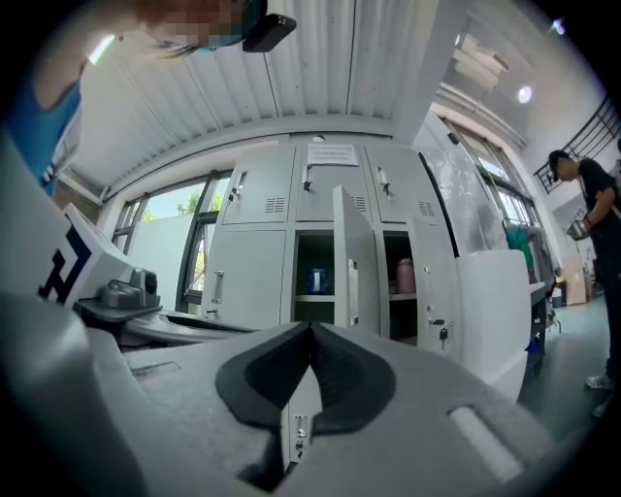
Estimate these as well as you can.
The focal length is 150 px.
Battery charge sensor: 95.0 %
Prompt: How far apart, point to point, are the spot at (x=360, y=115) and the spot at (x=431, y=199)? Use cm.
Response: 149.1 centimetres

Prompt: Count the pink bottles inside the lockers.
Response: There is one pink bottle.

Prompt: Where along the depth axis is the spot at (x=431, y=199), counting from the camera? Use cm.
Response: 49.8 centimetres

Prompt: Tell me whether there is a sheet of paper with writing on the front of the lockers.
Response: Yes, a sheet of paper is stuck on the upper part of the lockers.

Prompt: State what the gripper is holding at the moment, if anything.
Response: The gripper isn't holding anything.

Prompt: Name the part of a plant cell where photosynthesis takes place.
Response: The chloroplast.

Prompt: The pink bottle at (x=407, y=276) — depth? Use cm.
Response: 49.1 centimetres

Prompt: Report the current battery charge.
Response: 95.0 %

